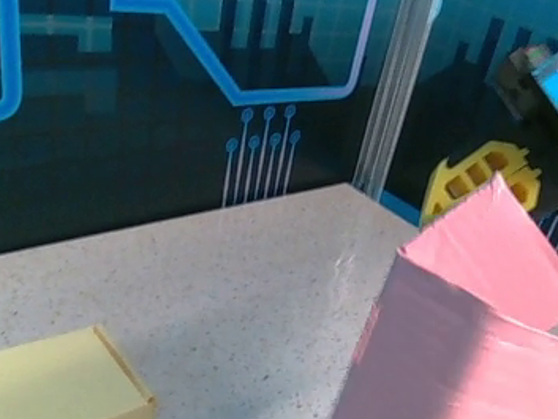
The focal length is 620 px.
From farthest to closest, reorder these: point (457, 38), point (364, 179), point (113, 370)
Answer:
point (364, 179) > point (457, 38) > point (113, 370)

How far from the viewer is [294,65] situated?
0.821 m

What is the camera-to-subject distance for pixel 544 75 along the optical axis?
23.8 cm

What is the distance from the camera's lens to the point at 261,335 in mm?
617

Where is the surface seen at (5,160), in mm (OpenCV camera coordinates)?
(-262, -46, 629)

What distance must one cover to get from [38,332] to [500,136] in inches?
17.61

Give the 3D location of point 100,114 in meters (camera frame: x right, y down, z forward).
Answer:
(-0.184, -0.097, 0.675)

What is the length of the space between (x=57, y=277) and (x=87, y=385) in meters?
0.208

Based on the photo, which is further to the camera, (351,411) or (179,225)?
(179,225)

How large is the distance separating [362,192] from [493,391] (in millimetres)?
862

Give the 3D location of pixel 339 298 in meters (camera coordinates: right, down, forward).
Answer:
(0.069, 0.102, 0.699)

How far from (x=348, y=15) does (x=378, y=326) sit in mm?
723

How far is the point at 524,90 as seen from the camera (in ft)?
0.972

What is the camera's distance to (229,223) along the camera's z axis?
808 mm

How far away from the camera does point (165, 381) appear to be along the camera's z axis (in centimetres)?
53.8

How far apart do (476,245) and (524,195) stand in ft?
0.431

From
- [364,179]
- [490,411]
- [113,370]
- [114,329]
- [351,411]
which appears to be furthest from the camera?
[364,179]

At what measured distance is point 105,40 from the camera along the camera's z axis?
64.5 cm

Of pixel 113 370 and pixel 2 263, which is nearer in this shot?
pixel 113 370

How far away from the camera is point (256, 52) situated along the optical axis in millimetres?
772

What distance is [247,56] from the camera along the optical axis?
0.766 m

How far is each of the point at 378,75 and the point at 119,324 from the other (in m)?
0.552

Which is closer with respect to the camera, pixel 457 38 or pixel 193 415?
pixel 193 415
